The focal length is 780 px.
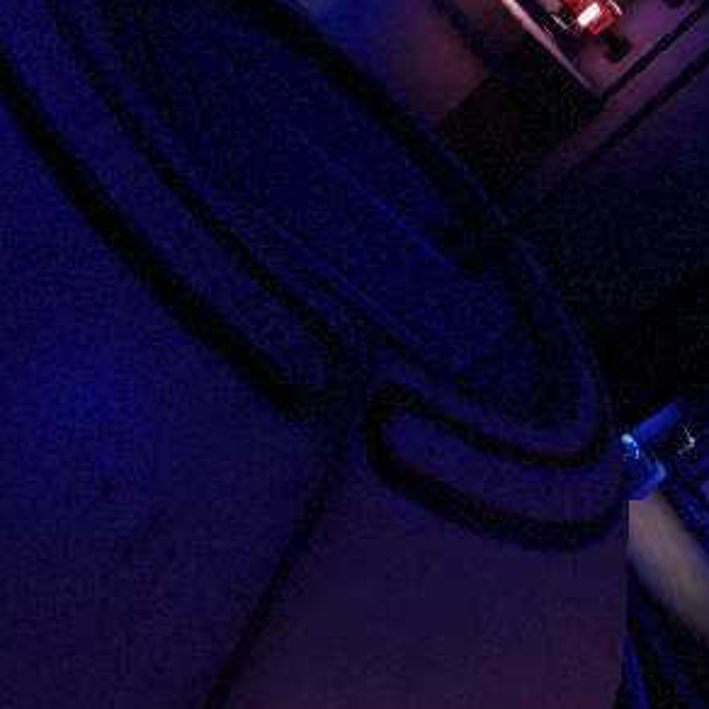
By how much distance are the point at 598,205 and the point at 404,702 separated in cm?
1582

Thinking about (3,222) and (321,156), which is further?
(321,156)

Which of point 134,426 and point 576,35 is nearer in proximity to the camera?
point 134,426

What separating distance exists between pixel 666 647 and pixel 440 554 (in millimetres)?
15692

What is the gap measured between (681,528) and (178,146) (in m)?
22.4

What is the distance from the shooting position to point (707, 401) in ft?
69.8

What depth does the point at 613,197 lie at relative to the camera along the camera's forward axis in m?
16.6

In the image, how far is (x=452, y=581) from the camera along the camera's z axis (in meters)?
2.52

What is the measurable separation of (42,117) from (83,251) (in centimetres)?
46

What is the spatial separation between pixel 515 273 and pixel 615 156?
13039 millimetres

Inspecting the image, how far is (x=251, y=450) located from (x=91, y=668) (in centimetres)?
67

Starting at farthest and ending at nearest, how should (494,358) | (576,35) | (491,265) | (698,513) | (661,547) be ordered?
(698,513) → (661,547) → (576,35) → (491,265) → (494,358)

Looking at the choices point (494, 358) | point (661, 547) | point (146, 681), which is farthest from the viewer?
point (661, 547)

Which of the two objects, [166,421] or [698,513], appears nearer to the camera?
[166,421]

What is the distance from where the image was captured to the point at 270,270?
243 centimetres

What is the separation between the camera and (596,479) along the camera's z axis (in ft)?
11.2

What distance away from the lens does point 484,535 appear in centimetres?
264

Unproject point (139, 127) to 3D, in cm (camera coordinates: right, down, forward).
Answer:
(-68, -71, 241)

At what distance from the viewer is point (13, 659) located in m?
1.83

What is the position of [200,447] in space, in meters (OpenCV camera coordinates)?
(-0.42, 0.25, 2.09)

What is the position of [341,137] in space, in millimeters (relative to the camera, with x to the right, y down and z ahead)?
(-83, -1231, 4379)

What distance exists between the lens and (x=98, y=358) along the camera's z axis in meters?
2.03

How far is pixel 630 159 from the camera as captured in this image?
16495mm
